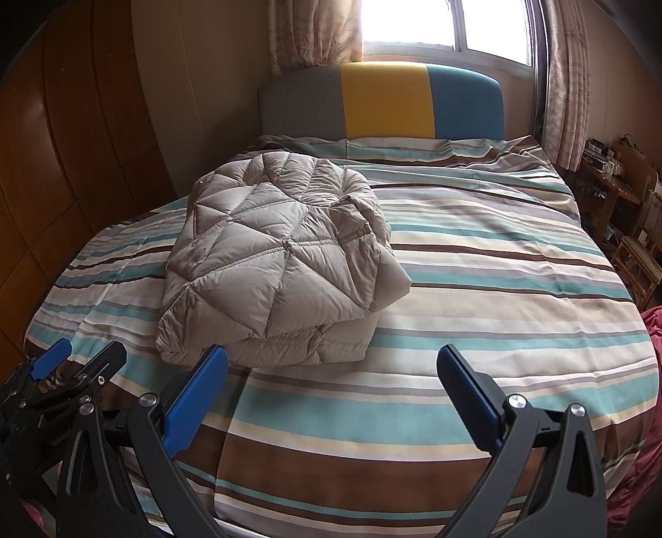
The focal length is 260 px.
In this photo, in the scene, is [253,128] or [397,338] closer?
[397,338]

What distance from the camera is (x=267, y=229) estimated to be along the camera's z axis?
0.852 feet

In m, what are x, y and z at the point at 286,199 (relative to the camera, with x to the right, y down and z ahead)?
(-0.056, -0.094, 0.298)

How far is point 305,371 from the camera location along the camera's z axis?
25.4 centimetres

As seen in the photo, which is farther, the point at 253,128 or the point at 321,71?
the point at 253,128

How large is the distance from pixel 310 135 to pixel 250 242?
0.91 metres

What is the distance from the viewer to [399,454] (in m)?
0.18

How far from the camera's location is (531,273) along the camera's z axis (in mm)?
303

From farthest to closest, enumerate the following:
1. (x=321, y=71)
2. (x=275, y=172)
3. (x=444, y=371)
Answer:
1. (x=321, y=71)
2. (x=275, y=172)
3. (x=444, y=371)

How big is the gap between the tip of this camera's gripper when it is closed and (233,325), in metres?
0.13

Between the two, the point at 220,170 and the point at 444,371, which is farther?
the point at 220,170

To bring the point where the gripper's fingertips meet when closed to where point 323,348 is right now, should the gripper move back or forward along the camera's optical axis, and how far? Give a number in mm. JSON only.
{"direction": "forward", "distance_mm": 115}

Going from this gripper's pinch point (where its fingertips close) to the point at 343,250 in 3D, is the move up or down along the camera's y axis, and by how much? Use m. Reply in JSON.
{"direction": "up", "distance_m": 0.063}

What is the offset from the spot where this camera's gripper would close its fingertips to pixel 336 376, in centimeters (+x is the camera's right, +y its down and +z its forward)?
(0.3, 6.5, 11.7)

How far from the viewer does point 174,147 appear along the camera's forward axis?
4.428ft

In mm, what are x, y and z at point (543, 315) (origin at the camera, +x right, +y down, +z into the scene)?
(285, 53, 251)

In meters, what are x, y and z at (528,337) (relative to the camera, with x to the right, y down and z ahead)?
(0.240, 0.075, 0.237)

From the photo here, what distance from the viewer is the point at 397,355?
0.840 ft

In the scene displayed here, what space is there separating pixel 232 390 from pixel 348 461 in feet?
0.47

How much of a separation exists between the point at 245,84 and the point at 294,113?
49.7cm

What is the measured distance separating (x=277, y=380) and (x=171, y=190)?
1.93m

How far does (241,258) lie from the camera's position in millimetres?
240

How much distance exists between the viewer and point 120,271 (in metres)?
0.44

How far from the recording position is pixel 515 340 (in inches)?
9.41

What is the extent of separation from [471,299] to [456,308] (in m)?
0.03

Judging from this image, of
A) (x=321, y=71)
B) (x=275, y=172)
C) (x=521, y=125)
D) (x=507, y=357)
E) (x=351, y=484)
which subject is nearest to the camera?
(x=351, y=484)

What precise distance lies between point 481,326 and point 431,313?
0.07 meters
